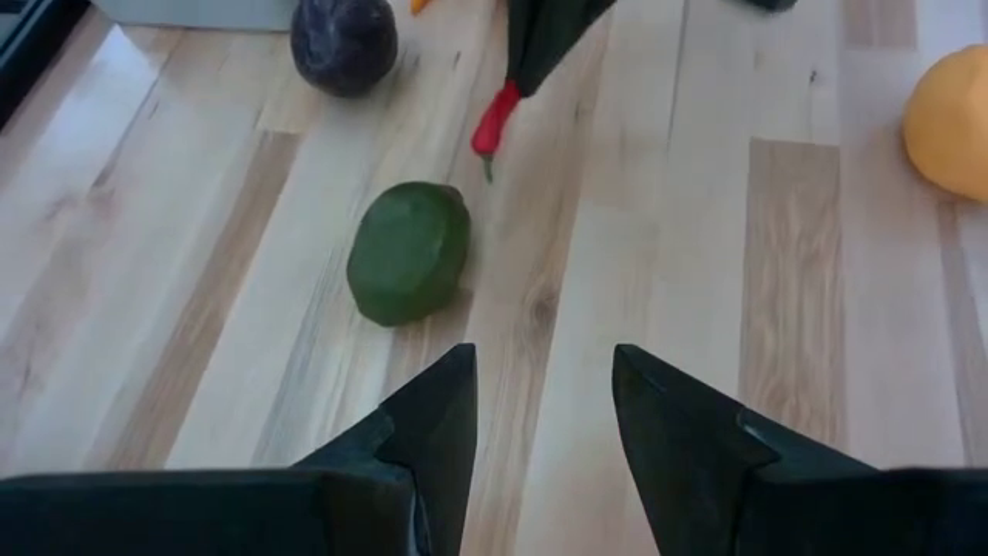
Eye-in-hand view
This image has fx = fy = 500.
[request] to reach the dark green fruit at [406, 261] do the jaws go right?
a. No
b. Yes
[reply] a
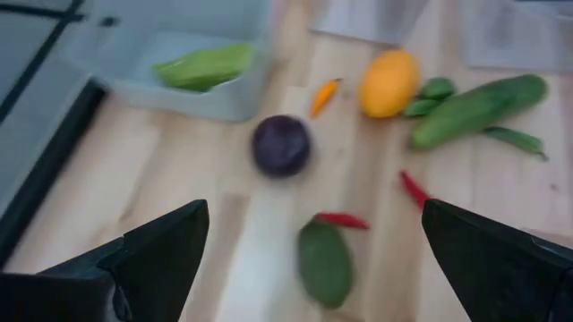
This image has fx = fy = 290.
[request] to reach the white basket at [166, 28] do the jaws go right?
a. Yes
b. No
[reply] b
